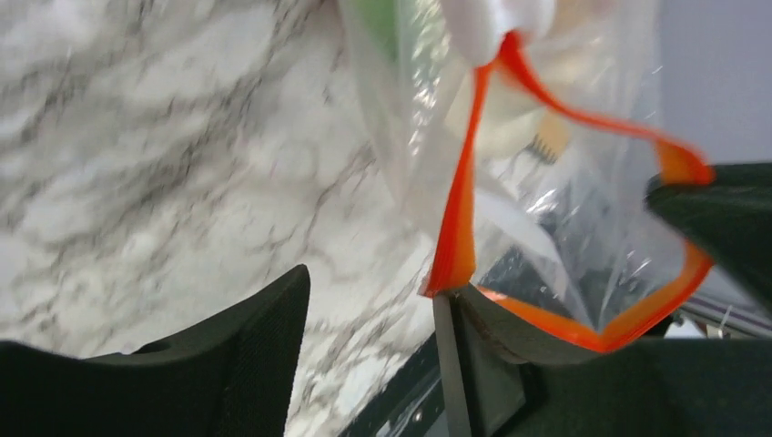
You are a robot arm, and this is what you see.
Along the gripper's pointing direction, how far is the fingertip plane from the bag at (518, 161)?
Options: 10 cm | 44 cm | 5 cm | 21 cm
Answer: 21 cm
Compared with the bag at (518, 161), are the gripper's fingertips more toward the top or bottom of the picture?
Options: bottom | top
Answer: bottom
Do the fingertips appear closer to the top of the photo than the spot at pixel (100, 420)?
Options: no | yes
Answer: yes
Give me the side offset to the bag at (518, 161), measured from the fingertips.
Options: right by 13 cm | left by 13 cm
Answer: right by 13 cm
